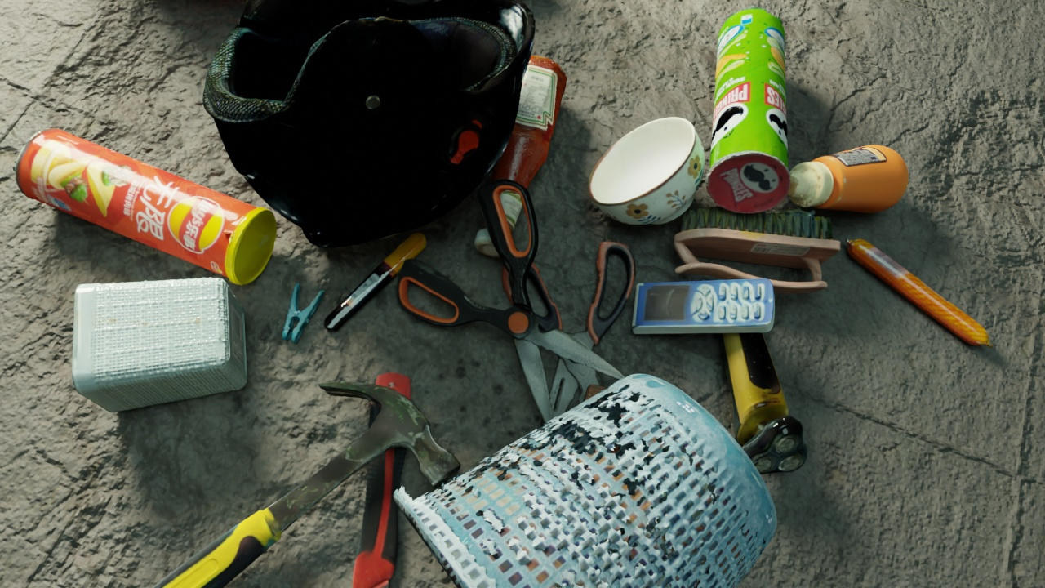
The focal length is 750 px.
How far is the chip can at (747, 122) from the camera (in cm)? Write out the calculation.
Opposite edges: (750, 7), (750, 213)
Actual span across the line of sight ≈ 19.8 cm
Span in the image = 213 - 7 = 206 px
Distance from the camera = focal length * actual span / span in the image = 750 * 19.8 / 206 = 72.1 cm
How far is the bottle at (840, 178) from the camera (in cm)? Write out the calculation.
Opposite edges: (789, 178), (908, 178)
Actual span across the line of sight ≈ 11.3 cm
Span in the image = 908 - 789 = 119 px
Distance from the camera = focal length * actual span / span in the image = 750 * 11.3 / 119 = 71.2 cm
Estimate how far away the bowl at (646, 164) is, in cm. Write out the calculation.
Opposite edges: (589, 178), (703, 178)
Actual span across the line of sight ≈ 10.8 cm
Span in the image = 703 - 589 = 114 px
Distance from the camera = focal length * actual span / span in the image = 750 * 10.8 / 114 = 71.1 cm
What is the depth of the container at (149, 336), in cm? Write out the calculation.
Opposite edges: (72, 346), (246, 347)
Actual span across the line of sight ≈ 14.3 cm
Span in the image = sqrt((246 - 72)^2 + (347 - 346)^2) = 174 px
Distance from the camera = focal length * actual span / span in the image = 750 * 14.3 / 174 = 61.6 cm
